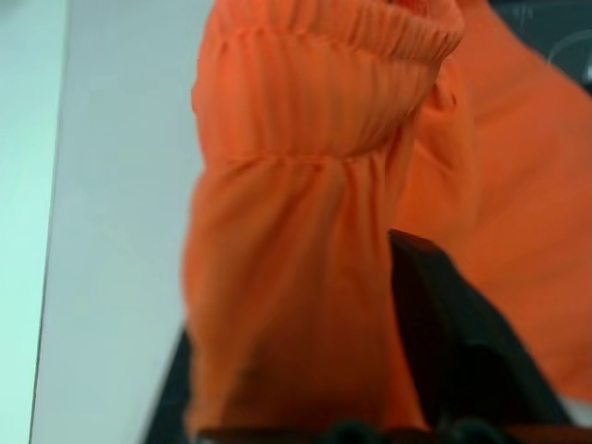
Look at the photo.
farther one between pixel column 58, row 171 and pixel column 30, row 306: Pixel column 58, row 171.
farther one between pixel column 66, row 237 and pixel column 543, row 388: Pixel column 66, row 237.
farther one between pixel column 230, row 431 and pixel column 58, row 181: Pixel column 58, row 181.
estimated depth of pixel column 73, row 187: 0.318 m.
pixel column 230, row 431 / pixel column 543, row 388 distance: 0.055 m.
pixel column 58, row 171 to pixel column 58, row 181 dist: 0.012 m.
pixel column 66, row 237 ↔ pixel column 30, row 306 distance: 0.058 m.
